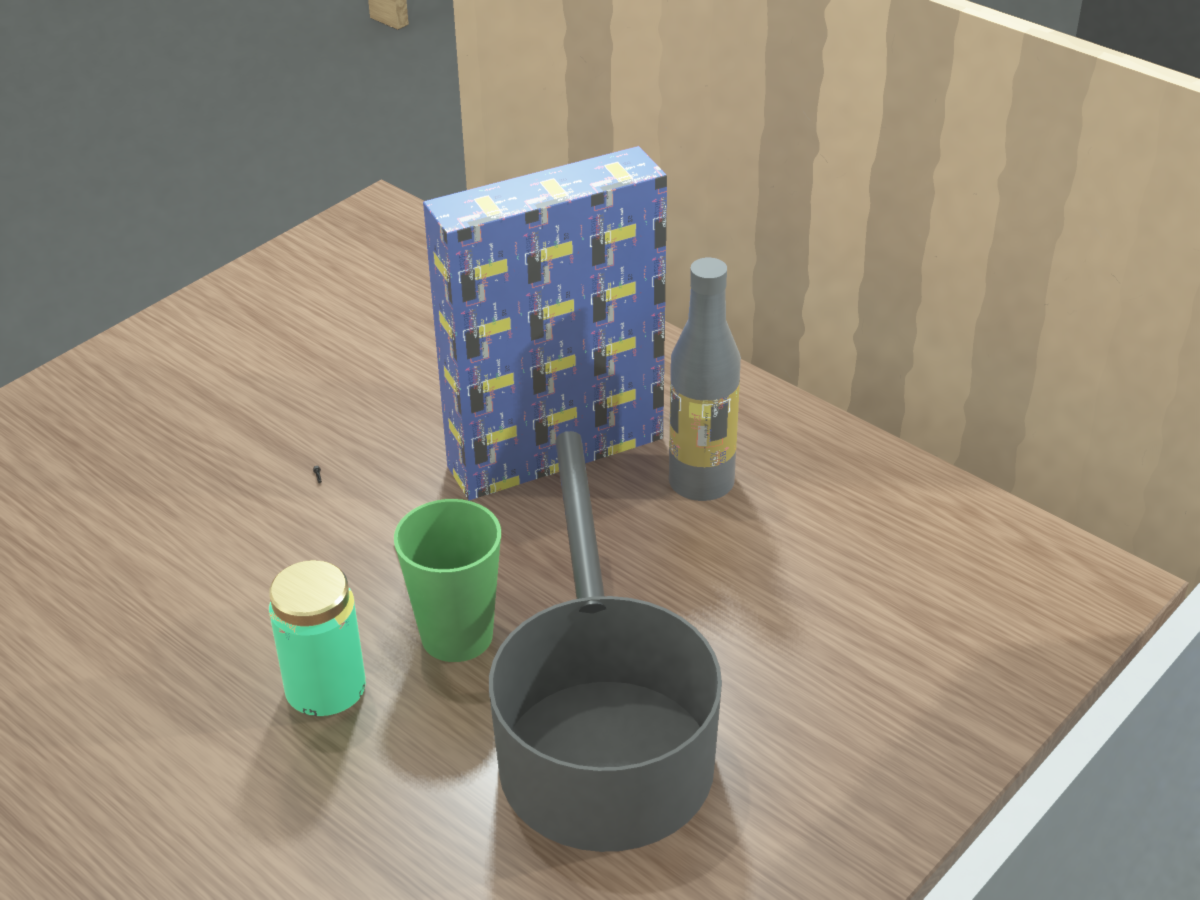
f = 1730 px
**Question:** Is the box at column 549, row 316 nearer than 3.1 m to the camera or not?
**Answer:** yes

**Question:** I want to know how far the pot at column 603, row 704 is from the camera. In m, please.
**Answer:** 1.36 m

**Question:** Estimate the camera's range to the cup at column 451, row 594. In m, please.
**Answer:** 1.34 m

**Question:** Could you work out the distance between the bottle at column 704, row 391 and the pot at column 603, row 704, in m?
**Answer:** 0.29 m

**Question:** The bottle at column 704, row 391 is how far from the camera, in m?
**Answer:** 1.47 m

